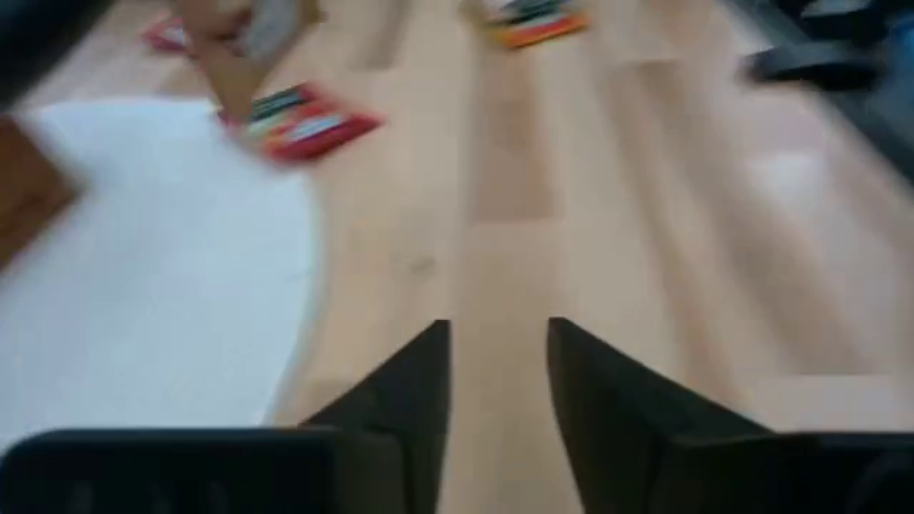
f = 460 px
**How far to go forward till I'm level with the brown wooden box at (36, 190), in inches?**
5.1

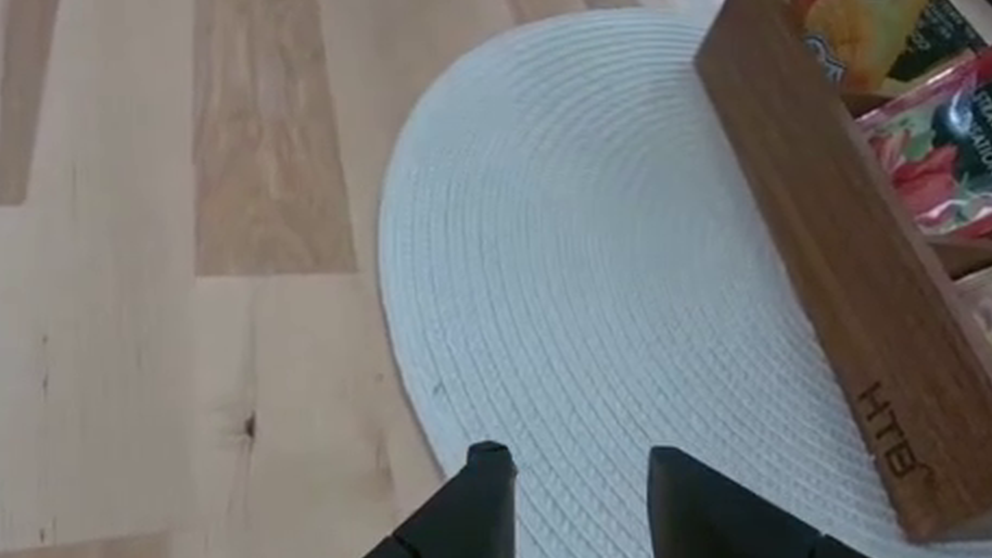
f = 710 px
**How far to go forward till I'm level with the brown wooden box at (977, 478), in inches?**
2.9

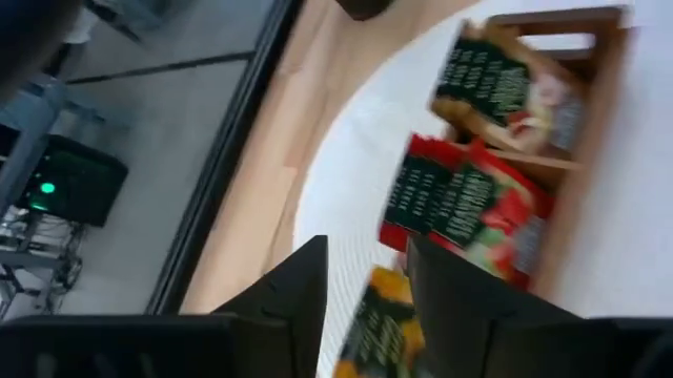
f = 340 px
**How far to go forward till I'm level with the brown wooden box at (562, 176), in inches?**
2.8

